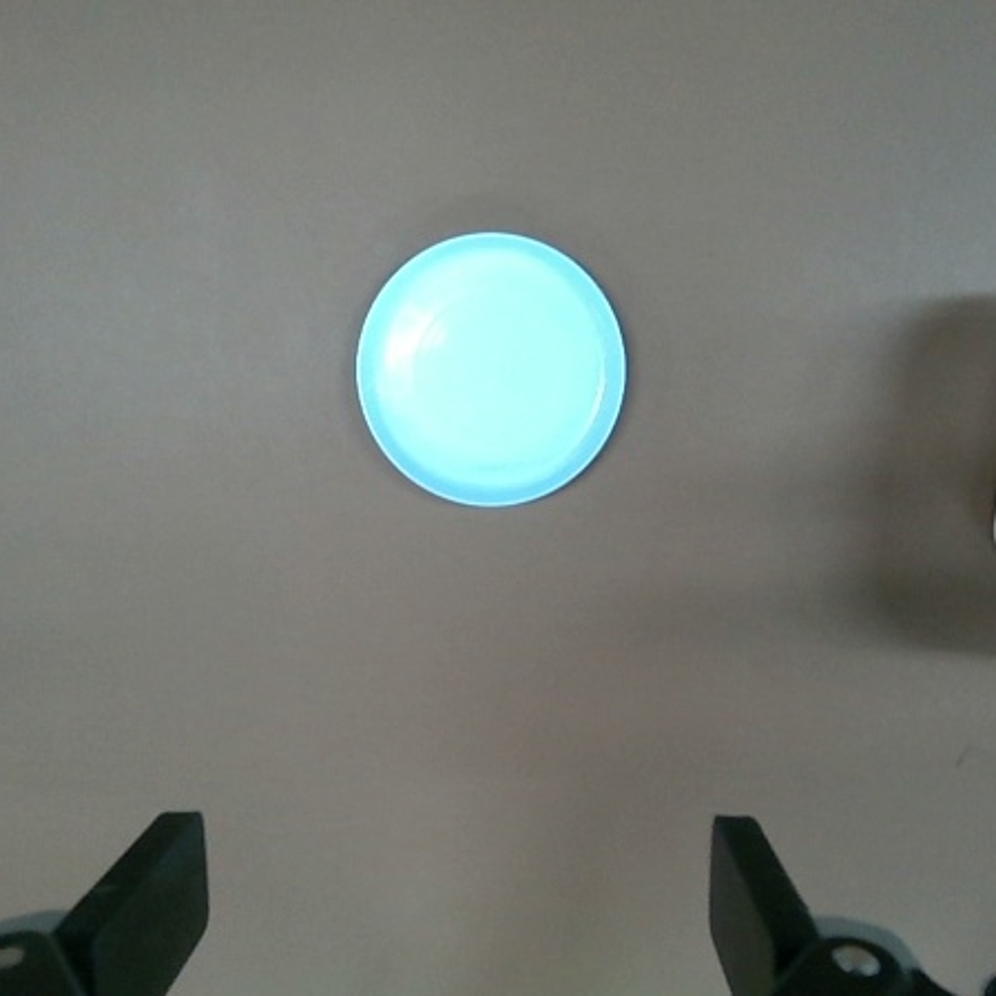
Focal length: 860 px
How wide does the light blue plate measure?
18.4 cm
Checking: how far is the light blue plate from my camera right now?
60.0 cm
